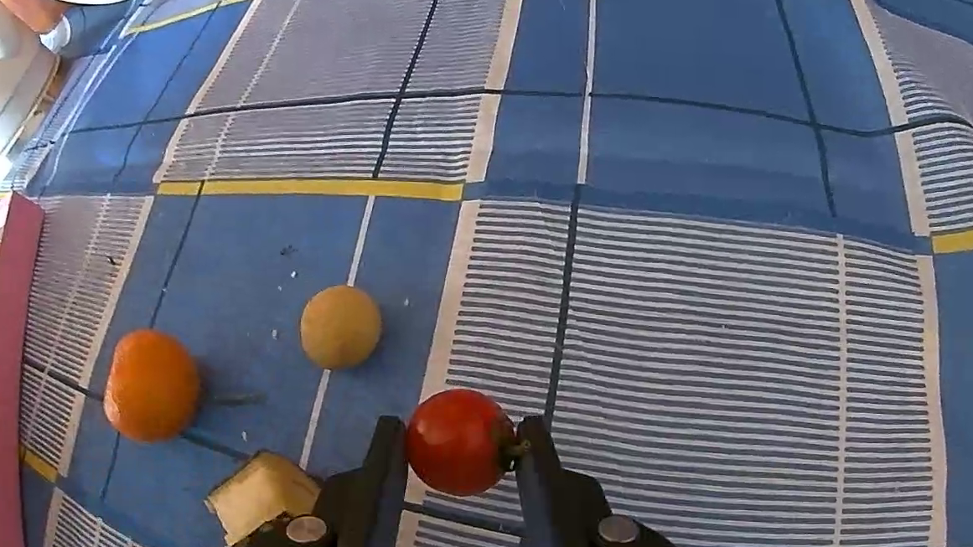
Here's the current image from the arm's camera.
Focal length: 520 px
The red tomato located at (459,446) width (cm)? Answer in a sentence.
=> In reality, the red tomato located at (459,446) is 2.4 cm wide.
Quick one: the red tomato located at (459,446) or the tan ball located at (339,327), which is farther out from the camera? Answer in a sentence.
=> Depth comparison of the tan ball located at (339,327) and the red tomato located at (459,446): the farther is the tan ball.
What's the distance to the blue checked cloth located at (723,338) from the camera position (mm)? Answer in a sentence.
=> The camera is separated from the blue checked cloth located at (723,338) by 141 mm.
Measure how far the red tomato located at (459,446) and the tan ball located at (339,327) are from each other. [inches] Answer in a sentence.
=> The red tomato located at (459,446) and the tan ball located at (339,327) sit about 2.5 in from each other.
